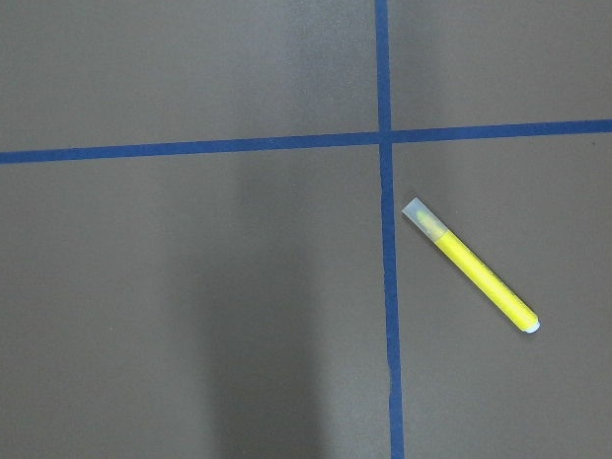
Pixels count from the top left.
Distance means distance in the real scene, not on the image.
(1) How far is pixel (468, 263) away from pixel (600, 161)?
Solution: 13.1 centimetres or so.
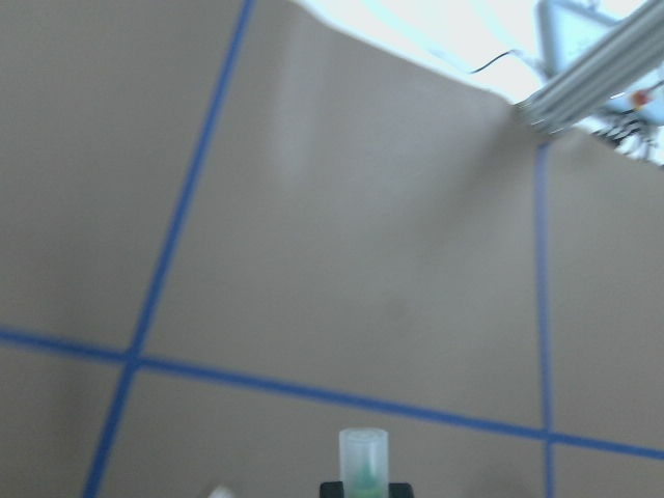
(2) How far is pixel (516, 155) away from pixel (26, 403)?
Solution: 64.4 centimetres or so.
